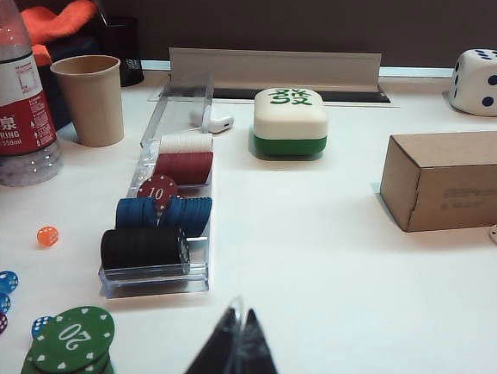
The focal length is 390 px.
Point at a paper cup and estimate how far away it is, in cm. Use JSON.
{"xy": [87, 78], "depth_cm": 43.1}
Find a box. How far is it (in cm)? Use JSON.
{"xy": [446, 180], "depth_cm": 33.3}
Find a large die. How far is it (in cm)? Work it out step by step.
Location: (488, 76)
Edges: (480, 114), (493, 50)
Apparent span = sqrt((493 - 480)^2 + (114 - 50)^2) = 65 px
Actual span: about 9.9 cm
Depth = focal length * actual span / apparent span = 390 * 9.9 / 65 = 59.4 cm
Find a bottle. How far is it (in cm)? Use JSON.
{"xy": [27, 158], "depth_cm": 39.2}
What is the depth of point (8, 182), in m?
0.401
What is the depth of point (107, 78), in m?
0.446
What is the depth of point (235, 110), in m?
0.592
